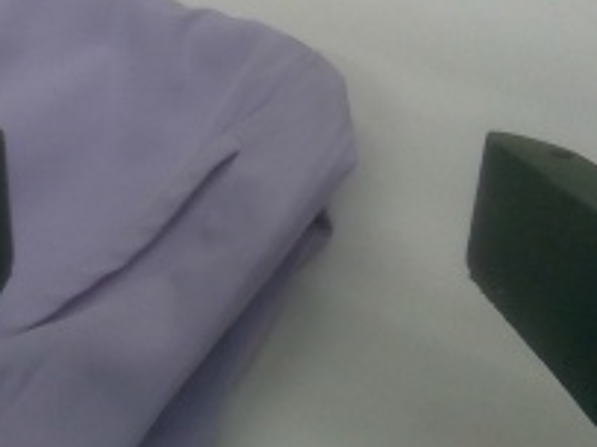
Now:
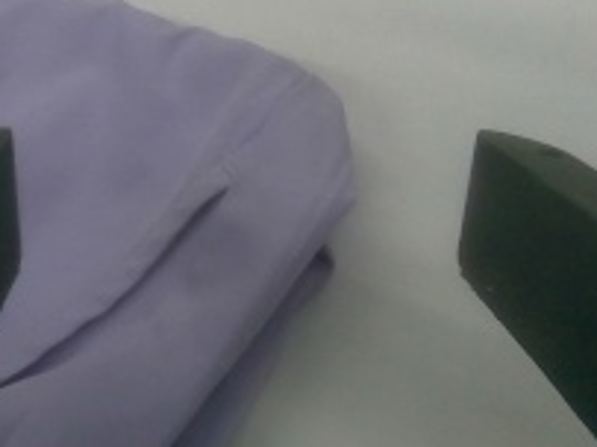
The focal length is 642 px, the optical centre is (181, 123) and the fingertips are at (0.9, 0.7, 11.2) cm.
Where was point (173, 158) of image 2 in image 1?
[183, 128]
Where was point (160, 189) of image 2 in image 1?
[171, 156]
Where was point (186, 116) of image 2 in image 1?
[195, 90]
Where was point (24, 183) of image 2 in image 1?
[31, 162]
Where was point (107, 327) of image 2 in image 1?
[123, 281]
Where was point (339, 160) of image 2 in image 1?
[341, 129]
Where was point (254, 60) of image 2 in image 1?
[261, 38]
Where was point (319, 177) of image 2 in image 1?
[321, 144]
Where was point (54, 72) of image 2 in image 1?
[68, 49]
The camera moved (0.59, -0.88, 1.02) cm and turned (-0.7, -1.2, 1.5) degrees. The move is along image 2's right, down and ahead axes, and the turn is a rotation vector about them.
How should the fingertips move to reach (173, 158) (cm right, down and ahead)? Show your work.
In image 1: (183, 128)
Lens distortion: small
Without the rotation = (183, 128) rotated by (0.7, 1.2, -1.5) degrees = (196, 120)
Disparity in y = 120 - 158 = -38 px
Pixels from centre = 120 - 123 = -3 px
Depth = (focal length * move down - pixels from centre * move ahead) / disparity = (642 * (-0.88) - (-3) * 1.02) / (-38) = (-564.96 - (-3.06)) / (-38) = -561.9 / (-38) = 14.8 cm
Right of the camera = (x - centre x) * depth / focal length = (173 - 181) * 14.8 / 642 = -0.2 cm
Down from the camera = (y - centre y) * depth / focal length = (158 - 123) * 14.8 / 642 = 0.8 cm
Offset = (right, down, depth) - fingertips = (-0.2, 0.8, 14.8) - (0.9, 0.7, 11.2) = (-1.1, 0.1, 3.6) cm
Between the fingers? no
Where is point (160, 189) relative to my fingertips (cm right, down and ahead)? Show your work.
In image 1: (171, 156)
Lens distortion: small
Without the rotation = (171, 156) rotated by (0.7, 1.2, -1.5) degrees = (185, 148)
Disparity in y = 148 - 189 = -41 px
Pixels from centre = 148 - 123 = 25 px
Depth = (focal length * move down - pixels from centre * move ahead) / disparity = (642 * (-0.88) - 25 * 1.02) / (-41) = (-564.96 - 25.5) / (-41) = -590.46 / (-41) = 14.4 cm
Right of the camera = (x - centre x) * depth / focal length = (160 - 181) * 14.4 / 642 = -0.5 cm
Down from the camera = (y - centre y) * depth / focal length = (189 - 123) * 14.4 / 642 = 1.5 cm
Offset = (right, down, depth) - fingertips = (-0.5, 1.5, 14.4) - (0.9, 0.7, 11.2) = (-1.4, 0.8, 3.2) cm
Between the fingers? no
